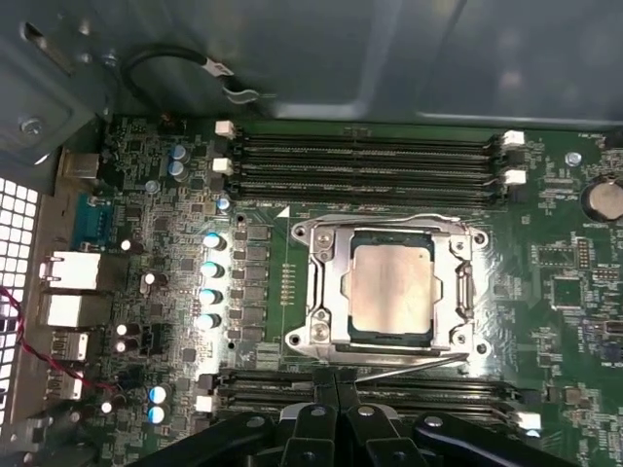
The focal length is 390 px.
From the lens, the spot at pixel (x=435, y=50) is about 6.1 in away.
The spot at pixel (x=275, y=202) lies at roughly 8.2 in from the camera.
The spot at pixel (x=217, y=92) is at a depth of 7.6 in.
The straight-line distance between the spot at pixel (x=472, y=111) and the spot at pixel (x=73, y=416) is 9.8 in.
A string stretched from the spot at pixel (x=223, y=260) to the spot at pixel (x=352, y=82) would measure 4.3 in.
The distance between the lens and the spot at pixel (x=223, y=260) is 8.0 in.
